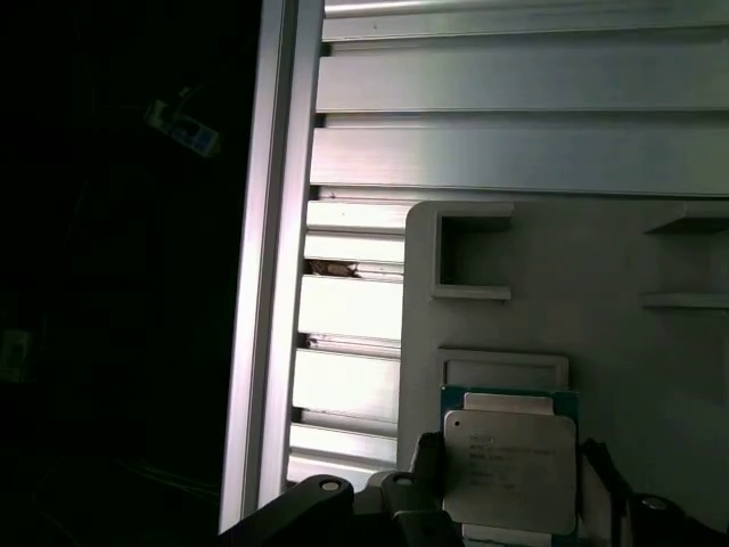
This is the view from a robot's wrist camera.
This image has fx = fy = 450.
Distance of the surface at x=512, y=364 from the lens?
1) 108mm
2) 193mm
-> 2
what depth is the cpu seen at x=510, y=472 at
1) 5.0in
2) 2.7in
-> 1
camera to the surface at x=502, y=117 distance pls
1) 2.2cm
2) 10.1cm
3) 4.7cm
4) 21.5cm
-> 4
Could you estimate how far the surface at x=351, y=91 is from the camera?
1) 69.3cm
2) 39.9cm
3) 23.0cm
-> 3
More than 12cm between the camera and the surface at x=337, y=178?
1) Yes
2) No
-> 1
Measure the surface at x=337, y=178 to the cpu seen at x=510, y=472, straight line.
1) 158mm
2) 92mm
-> 1
